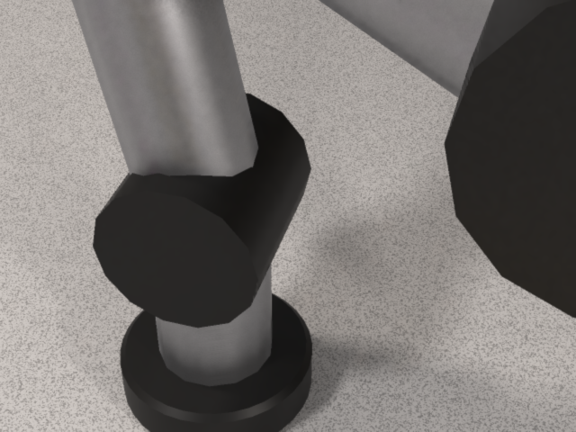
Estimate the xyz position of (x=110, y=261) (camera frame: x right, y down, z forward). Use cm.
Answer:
(-9.9, 2.5, 55.5)

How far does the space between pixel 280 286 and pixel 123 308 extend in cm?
11.7

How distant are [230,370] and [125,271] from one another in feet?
0.343

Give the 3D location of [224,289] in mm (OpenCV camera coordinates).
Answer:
(-35, 40, 542)

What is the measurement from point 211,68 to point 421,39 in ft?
0.772

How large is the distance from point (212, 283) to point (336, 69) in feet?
1.615

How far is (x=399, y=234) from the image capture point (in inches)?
31.19

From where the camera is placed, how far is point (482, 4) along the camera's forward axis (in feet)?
0.841

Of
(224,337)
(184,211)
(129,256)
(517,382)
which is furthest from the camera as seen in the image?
(517,382)

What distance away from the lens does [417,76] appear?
0.981 meters

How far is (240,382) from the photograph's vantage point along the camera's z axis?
62.6 cm

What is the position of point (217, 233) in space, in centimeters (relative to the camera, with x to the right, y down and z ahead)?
(-3.7, 0.9, 51.8)

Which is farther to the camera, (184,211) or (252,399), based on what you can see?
(252,399)

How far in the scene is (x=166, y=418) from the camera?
2.009 ft

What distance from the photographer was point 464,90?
22.6cm

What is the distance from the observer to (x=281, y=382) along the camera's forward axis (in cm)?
62.5

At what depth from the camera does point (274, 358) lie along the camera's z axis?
0.641 metres

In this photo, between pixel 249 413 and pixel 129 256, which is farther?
pixel 249 413

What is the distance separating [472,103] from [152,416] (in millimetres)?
440

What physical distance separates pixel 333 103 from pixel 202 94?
1.480 ft

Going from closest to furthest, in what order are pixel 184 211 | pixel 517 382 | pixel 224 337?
pixel 184 211
pixel 224 337
pixel 517 382

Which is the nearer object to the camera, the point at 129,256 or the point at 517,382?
the point at 129,256

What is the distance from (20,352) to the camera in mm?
693
